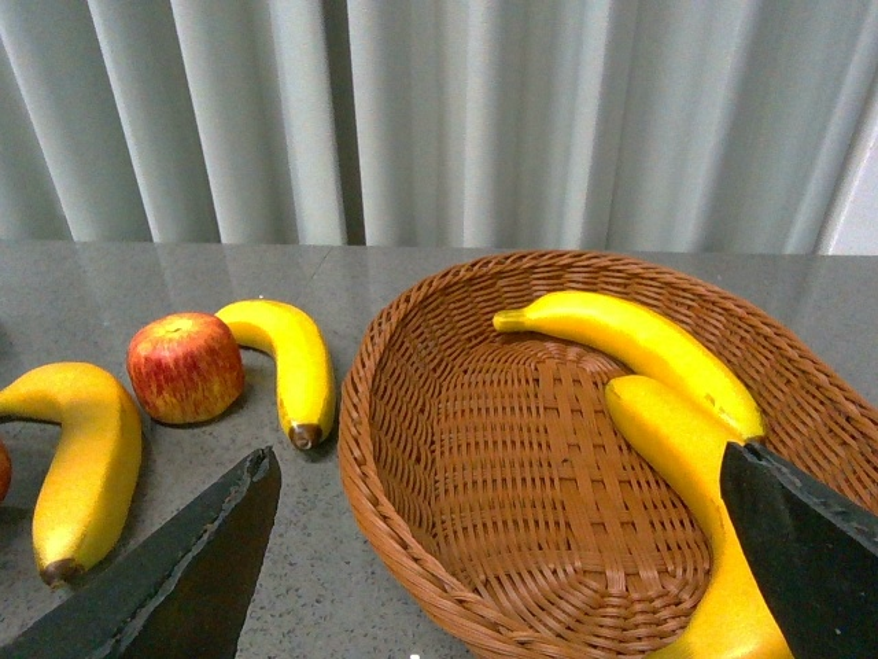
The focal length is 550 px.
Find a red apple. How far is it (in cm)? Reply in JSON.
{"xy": [184, 357], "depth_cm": 33.4}
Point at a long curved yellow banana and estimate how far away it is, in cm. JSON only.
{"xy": [80, 514], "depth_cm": 25.0}
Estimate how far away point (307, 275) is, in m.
0.564
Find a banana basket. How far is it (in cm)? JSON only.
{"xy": [535, 536], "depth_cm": 26.5}
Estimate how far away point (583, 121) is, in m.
0.572
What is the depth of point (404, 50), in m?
0.557
